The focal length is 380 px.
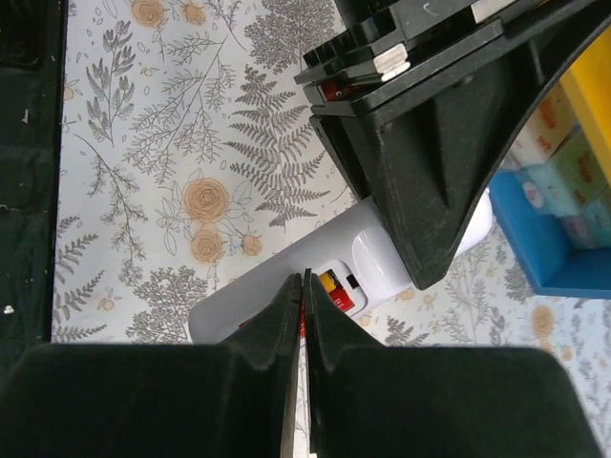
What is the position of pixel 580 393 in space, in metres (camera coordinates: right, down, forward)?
(0.350, 0.204, 0.472)

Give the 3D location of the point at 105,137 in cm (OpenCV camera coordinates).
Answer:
(-16.5, -7.9, 30.7)

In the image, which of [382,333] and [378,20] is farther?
[382,333]

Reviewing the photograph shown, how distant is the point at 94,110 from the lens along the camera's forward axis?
30.6 centimetres

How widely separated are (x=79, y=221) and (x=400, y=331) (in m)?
0.31

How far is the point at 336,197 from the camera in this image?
37.7 cm

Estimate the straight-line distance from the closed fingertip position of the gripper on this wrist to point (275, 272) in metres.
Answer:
0.01

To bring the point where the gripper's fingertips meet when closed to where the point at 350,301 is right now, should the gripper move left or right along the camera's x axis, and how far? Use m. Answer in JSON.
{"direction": "right", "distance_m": 0.020}

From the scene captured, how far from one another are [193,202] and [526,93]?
266mm

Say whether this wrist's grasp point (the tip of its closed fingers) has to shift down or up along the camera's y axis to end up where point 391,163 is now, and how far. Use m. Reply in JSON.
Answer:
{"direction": "up", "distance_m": 0.042}

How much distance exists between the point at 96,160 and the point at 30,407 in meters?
0.32

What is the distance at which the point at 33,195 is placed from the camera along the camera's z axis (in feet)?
0.94

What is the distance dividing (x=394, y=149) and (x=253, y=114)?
0.26 metres

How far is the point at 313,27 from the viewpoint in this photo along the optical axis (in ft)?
1.27

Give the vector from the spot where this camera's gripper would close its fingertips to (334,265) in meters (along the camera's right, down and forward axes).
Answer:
(0.013, -0.006, 0.001)

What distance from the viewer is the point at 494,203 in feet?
1.44

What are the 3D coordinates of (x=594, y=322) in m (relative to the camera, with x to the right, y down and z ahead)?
(0.384, 0.118, 0.493)

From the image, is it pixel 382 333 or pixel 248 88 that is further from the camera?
pixel 382 333

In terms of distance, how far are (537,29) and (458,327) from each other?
36.3 centimetres

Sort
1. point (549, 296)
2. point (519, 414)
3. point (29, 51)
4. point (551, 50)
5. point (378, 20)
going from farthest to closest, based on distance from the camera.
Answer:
1. point (549, 296)
2. point (29, 51)
3. point (551, 50)
4. point (378, 20)
5. point (519, 414)

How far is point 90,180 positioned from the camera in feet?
0.98

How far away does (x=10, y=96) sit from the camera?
0.29 meters

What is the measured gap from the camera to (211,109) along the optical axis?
0.34 m

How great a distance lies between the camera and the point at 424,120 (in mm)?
122

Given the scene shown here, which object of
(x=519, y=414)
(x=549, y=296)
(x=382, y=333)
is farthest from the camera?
(x=549, y=296)

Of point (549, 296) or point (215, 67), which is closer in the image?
point (215, 67)

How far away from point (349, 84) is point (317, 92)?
2.0cm
